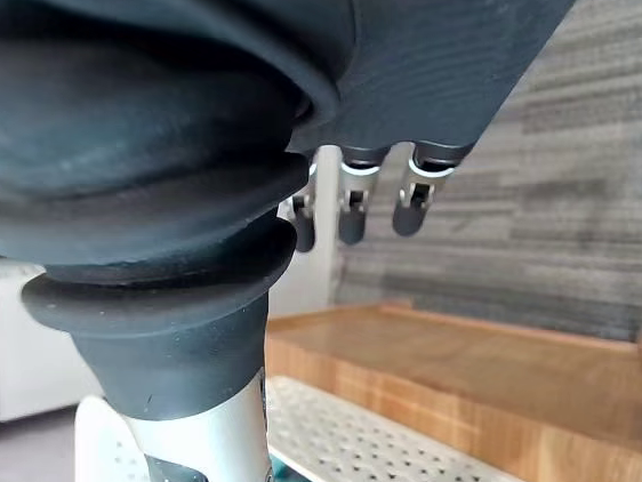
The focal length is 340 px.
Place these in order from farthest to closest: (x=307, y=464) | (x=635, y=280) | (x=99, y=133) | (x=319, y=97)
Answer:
(x=635, y=280), (x=307, y=464), (x=319, y=97), (x=99, y=133)

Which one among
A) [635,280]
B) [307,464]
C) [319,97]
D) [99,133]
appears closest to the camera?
[99,133]

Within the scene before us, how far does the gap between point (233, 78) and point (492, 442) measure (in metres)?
0.248

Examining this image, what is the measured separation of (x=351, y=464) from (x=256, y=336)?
170mm

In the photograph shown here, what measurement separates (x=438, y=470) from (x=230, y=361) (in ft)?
0.633

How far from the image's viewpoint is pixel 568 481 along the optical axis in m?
0.180

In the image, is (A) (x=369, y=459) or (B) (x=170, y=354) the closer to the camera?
(B) (x=170, y=354)

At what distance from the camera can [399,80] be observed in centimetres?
7.2

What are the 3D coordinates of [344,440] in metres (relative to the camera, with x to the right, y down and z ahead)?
(0.016, 0.131, 0.222)

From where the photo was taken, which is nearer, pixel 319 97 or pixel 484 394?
pixel 319 97

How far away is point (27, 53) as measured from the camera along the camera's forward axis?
0.036m

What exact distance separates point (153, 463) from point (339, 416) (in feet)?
0.661

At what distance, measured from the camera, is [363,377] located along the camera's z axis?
0.901 feet

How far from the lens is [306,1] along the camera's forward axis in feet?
0.145

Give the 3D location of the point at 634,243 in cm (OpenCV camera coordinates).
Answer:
(40.2, 0.4, 43.1)

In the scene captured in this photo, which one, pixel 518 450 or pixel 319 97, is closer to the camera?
pixel 319 97

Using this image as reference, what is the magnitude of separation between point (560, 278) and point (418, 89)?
0.528m

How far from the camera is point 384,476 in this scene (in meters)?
0.189

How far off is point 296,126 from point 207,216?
3.2cm

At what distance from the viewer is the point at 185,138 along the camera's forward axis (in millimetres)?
45

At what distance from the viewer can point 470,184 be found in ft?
1.876

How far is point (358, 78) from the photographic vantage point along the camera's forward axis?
0.224ft

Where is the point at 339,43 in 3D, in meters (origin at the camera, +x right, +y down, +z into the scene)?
(0.003, -0.031, 0.055)
